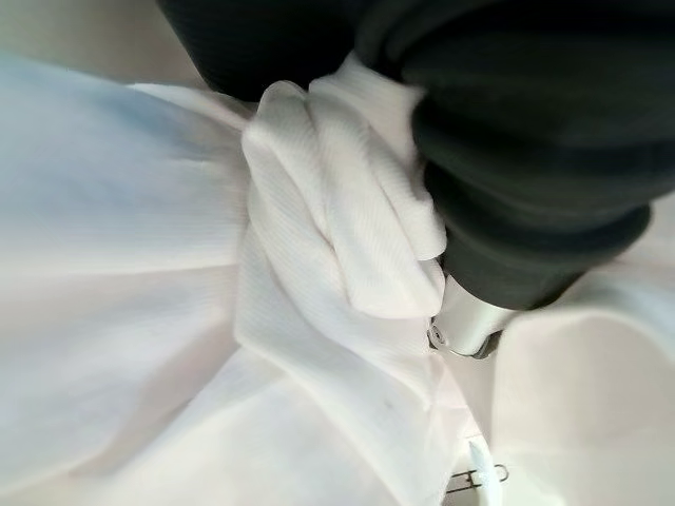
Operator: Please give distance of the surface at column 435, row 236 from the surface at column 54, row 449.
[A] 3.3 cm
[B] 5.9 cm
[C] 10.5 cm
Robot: [C]
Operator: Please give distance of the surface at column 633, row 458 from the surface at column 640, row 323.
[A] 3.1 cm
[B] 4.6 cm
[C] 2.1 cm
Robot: [B]
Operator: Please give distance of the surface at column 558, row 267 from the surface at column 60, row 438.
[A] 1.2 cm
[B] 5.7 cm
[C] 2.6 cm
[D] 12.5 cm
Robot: [D]
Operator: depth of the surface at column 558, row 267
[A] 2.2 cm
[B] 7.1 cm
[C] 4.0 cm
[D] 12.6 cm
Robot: [B]
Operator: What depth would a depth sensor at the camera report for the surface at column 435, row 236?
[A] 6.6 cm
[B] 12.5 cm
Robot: [A]
